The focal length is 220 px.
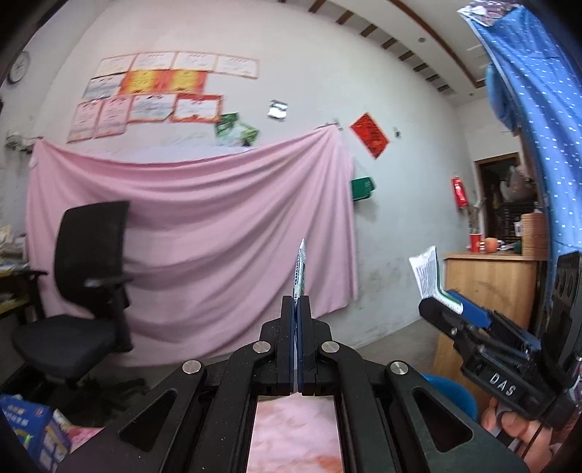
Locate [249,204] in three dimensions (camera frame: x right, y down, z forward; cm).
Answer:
(-20.8, -19.7, 107.0)

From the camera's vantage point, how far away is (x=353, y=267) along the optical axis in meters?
1.294

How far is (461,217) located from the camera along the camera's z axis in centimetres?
227.3

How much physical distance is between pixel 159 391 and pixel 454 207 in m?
2.999

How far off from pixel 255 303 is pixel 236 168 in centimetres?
66.6

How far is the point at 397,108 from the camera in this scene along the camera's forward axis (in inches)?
68.62

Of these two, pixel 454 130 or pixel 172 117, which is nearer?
pixel 172 117

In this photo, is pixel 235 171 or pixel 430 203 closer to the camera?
pixel 235 171

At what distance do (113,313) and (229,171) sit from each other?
805 mm

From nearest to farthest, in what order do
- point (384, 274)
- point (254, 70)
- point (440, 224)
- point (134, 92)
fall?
1. point (134, 92)
2. point (254, 70)
3. point (384, 274)
4. point (440, 224)

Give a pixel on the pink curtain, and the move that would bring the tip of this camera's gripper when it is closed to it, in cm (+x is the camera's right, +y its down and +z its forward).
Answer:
(189, 233), offset (-46.4, -8.7, 81.2)

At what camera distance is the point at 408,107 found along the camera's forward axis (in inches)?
72.86

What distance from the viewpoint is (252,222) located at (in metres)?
1.055

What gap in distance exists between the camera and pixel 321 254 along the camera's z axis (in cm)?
120.3

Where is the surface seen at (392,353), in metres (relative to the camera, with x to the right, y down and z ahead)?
(0.682, 0.737, 1.279)

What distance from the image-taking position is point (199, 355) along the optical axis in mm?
897

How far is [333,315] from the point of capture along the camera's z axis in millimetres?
1327

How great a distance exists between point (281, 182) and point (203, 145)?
46.2cm
